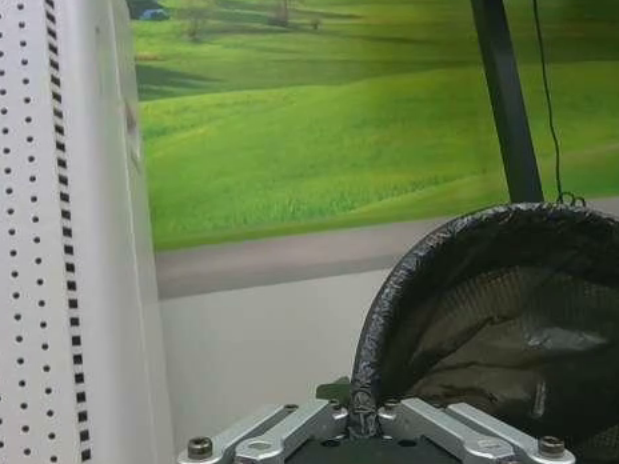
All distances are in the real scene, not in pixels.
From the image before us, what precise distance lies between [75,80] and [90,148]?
57 millimetres

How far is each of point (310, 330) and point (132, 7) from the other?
26.25 inches

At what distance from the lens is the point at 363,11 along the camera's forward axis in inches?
41.48

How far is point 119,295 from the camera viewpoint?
1.438ft

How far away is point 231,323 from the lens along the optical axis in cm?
88.7

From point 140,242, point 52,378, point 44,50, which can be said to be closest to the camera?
point 52,378

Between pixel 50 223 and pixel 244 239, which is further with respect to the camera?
pixel 244 239

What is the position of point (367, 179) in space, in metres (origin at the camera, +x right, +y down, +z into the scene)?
(0.109, -0.095, 0.976)

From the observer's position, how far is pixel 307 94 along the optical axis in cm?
100.0

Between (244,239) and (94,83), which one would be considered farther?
(244,239)

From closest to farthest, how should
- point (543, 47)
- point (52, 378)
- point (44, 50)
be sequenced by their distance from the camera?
point (52, 378) → point (44, 50) → point (543, 47)

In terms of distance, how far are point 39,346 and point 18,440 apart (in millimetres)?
67

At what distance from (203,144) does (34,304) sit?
60.2 cm

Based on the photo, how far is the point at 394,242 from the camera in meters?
0.955

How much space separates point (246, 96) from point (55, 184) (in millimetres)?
614

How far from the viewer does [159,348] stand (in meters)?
0.626

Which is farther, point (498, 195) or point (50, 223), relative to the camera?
point (498, 195)

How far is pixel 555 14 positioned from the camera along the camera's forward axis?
110.8cm

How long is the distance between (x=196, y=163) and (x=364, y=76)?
0.359 m

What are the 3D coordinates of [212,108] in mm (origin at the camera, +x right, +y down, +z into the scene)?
(-172, -219, 971)

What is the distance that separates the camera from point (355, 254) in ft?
3.086

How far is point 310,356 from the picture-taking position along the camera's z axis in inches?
35.04

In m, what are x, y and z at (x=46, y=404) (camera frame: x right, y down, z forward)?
(-0.188, 0.124, 0.373)
